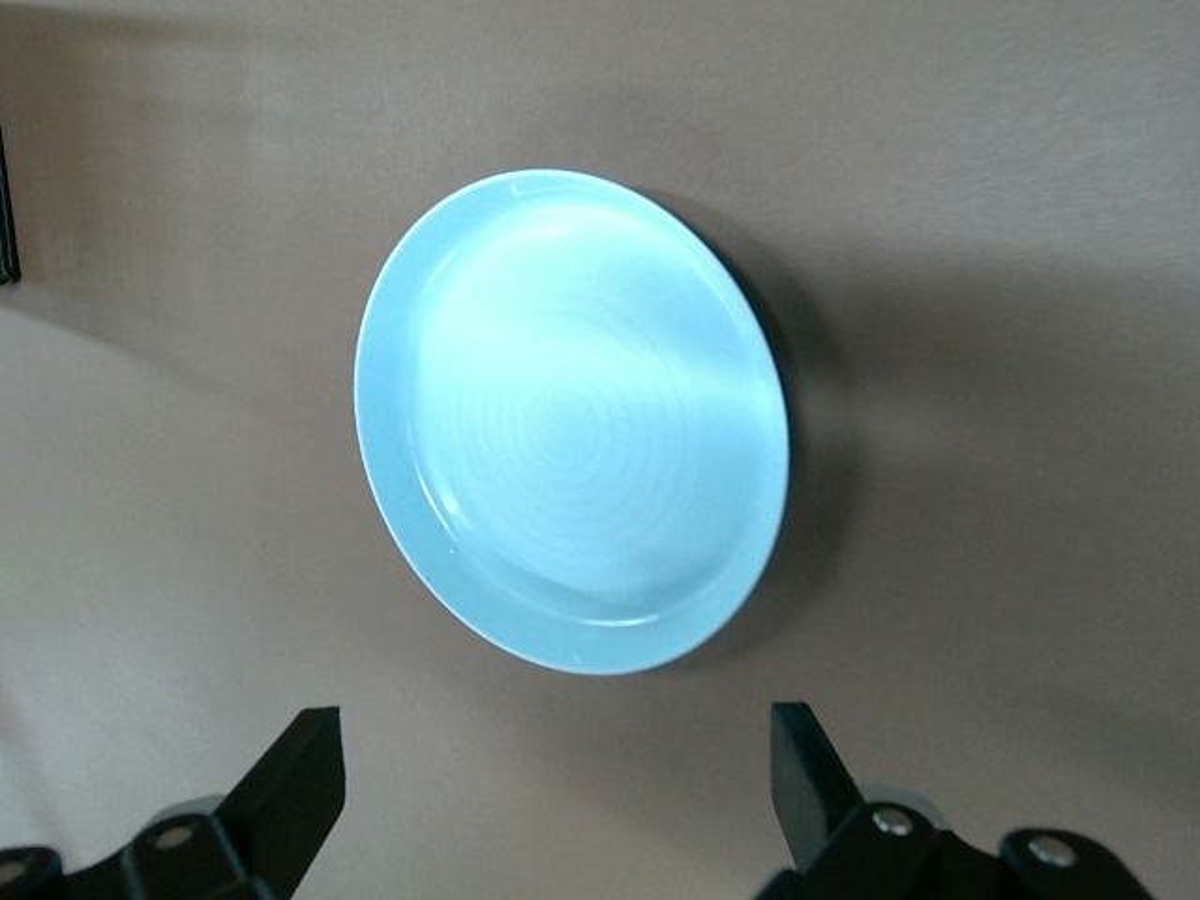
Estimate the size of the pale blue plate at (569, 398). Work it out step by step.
Physical size ≈ 18.3 cm
Edges: (472, 184), (670, 658)
Apparent size = √((670 - 472)² + (658 - 184)²) = 514 px
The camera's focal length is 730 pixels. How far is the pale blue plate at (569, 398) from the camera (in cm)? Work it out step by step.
Depth = focal length · physical size / apparent size = 730 · 18.3 / 514 = 26.0 cm
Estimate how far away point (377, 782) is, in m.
0.384
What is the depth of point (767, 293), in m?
0.229
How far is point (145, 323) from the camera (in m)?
0.396
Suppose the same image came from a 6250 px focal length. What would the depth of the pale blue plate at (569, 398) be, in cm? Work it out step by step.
Depth = focal length · physical size / apparent size = 6250 · 18.3 / 514 = 222.5 cm
